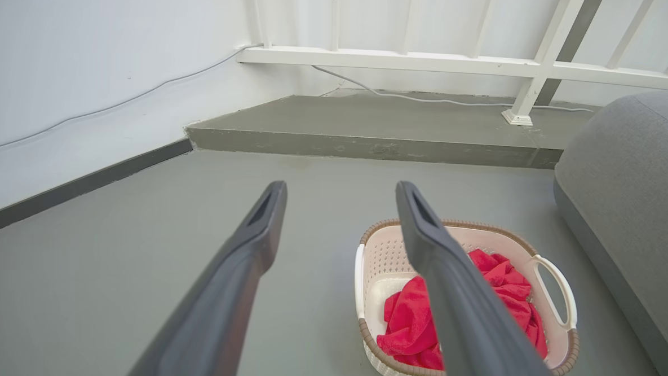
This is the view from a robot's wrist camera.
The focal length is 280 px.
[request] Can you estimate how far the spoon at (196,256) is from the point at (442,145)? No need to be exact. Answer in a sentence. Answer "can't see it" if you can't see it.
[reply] can't see it
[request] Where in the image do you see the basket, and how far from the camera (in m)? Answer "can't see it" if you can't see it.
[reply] (383,254), 0.51m
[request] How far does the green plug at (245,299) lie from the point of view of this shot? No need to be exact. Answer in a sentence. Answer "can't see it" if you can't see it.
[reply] can't see it
